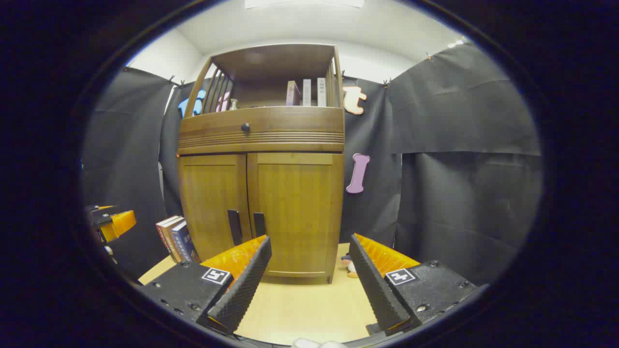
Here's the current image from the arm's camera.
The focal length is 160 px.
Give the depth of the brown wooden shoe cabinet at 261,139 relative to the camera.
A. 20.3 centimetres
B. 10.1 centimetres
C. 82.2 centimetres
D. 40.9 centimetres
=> D
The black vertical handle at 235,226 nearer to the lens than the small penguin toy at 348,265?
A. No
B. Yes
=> B
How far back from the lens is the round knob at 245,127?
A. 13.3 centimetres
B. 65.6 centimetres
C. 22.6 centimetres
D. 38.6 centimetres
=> D
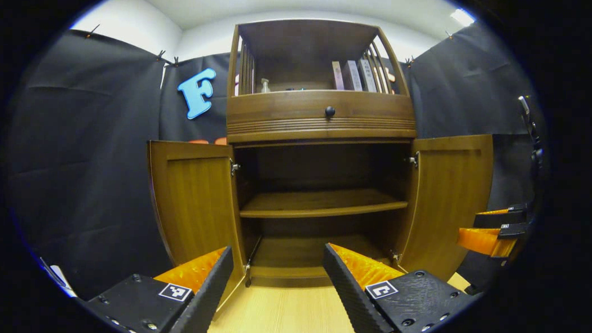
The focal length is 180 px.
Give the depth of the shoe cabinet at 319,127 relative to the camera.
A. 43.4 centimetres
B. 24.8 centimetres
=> A
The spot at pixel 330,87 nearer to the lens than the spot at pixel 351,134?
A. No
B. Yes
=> A
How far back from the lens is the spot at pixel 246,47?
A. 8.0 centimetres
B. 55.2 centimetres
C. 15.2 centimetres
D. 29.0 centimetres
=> B
